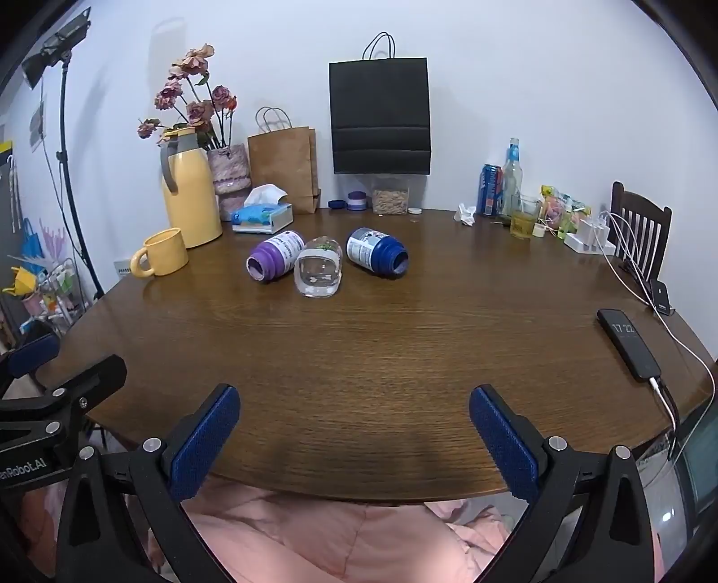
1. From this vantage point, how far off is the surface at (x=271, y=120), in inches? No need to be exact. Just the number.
27
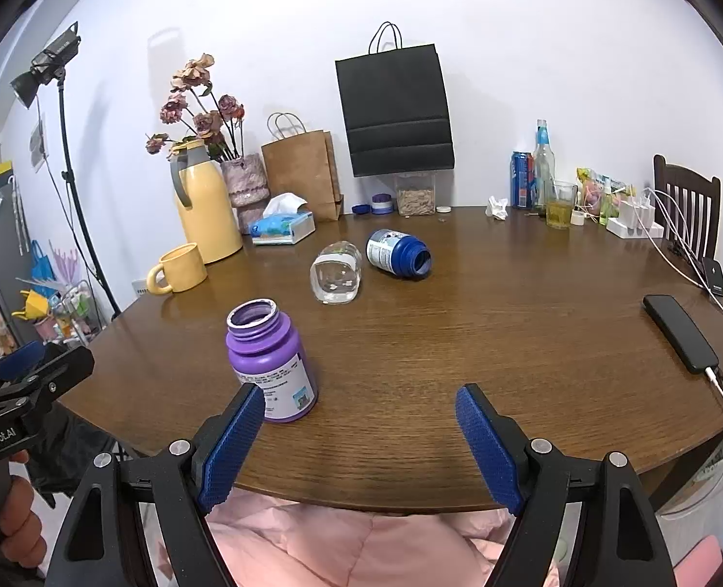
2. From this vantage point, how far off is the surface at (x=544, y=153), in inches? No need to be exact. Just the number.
25
